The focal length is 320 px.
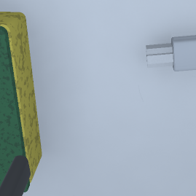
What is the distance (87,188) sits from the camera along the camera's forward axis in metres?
0.244

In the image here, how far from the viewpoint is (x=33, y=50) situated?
7.64 inches

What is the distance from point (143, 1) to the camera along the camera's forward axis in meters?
0.173

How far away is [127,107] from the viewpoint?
8.12 inches

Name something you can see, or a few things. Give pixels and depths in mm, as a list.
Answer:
- plug (187, 52): 171 mm

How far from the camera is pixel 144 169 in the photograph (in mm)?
230

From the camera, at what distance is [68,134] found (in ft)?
0.726

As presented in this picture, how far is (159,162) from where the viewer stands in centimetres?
22.6

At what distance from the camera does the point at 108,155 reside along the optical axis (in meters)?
0.227
